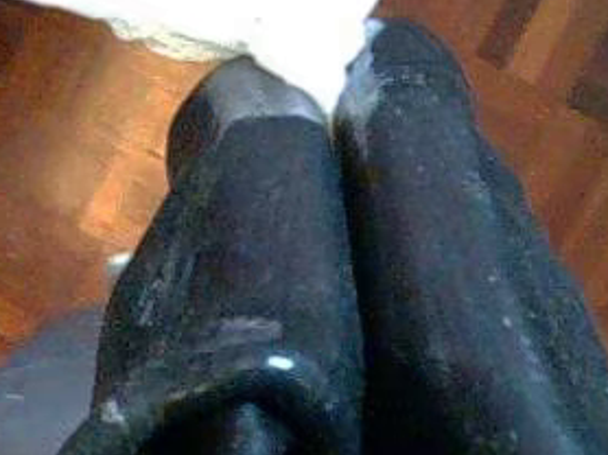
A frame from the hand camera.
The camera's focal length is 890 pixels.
Ranking the spot at x=18, y=178 and the spot at x=440, y=173 by distance from the camera, which comes out farther?
A. the spot at x=18, y=178
B. the spot at x=440, y=173
A. the spot at x=18, y=178
Ranking the spot at x=541, y=263 and the spot at x=165, y=33 by distance from the camera, which comes out farther?
A. the spot at x=541, y=263
B. the spot at x=165, y=33
B. the spot at x=165, y=33
Ranking the spot at x=103, y=230 and the spot at x=237, y=1 by distance from the camera, which comes out farther?
A. the spot at x=103, y=230
B. the spot at x=237, y=1
A. the spot at x=103, y=230
The spot at x=447, y=143 — depth?
A. 0.068 m
B. 0.035 m
A. 0.068 m
Measure the spot at x=237, y=1 to the spot at x=440, y=173, straight line.
A. 0.008 m
B. 0.031 m
C. 0.015 m
B. 0.031 m
